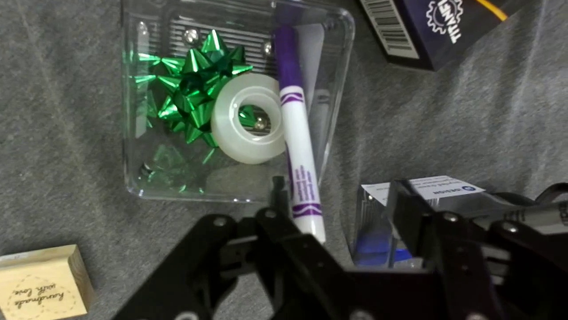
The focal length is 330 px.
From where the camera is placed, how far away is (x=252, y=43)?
0.726ft

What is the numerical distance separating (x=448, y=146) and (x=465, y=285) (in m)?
0.23

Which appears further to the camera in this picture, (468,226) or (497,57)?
(497,57)

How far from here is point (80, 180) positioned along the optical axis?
23.1 centimetres

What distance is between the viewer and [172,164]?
24.1 cm

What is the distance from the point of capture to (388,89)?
25.1 centimetres

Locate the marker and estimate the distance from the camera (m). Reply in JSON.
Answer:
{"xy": [299, 142], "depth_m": 0.174}

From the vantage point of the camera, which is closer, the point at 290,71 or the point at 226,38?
the point at 290,71

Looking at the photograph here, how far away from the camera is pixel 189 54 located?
0.20 m

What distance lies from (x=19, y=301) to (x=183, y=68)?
199 millimetres

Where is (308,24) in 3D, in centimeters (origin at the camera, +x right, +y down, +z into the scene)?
(1.7, -9.3, 21.9)

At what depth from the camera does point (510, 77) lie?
0.876 feet

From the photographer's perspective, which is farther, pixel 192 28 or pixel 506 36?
pixel 506 36

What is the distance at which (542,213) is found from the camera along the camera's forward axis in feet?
0.54

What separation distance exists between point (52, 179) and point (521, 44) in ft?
1.20

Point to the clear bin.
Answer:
(239, 196)

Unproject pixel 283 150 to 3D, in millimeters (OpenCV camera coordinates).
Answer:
(0, -8, 202)

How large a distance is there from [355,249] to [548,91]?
0.21 meters

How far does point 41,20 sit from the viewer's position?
0.19 meters
